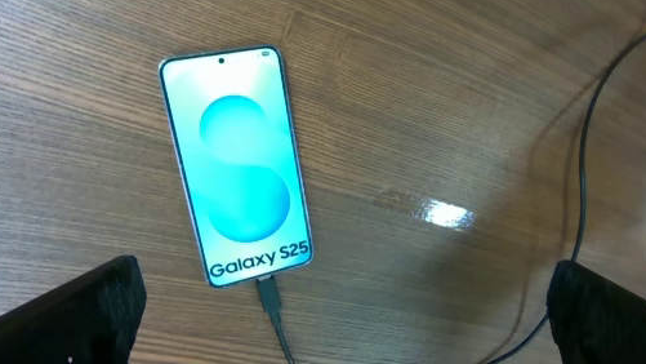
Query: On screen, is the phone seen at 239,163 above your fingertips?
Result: Yes.
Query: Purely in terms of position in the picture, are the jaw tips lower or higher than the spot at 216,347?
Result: Higher.
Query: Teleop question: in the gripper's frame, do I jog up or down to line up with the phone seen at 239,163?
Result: Down.
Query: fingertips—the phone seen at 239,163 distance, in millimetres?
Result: ~176 millimetres.
